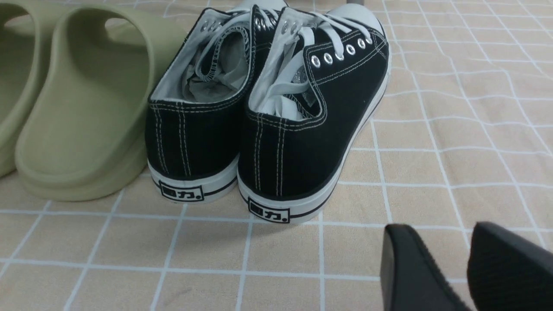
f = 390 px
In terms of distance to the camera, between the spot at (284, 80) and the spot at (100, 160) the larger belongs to the spot at (100, 160).
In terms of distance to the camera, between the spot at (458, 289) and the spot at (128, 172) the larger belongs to the spot at (128, 172).
